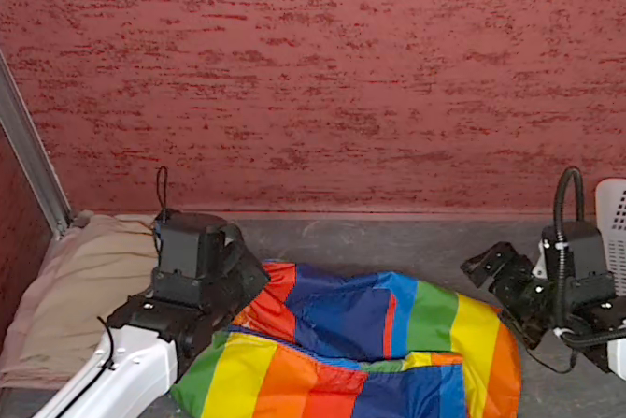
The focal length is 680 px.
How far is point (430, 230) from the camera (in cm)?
124.5
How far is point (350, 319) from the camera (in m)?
0.986
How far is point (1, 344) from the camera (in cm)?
103.2
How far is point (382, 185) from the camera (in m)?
1.227
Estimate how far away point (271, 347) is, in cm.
91.8
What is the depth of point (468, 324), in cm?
100.9
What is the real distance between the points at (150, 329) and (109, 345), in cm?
4.1
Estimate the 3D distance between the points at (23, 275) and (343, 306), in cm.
54.9
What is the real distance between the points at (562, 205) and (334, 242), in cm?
55.9
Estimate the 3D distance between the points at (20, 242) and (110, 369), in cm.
71.4
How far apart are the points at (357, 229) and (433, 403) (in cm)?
39.9
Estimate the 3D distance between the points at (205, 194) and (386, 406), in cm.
54.0
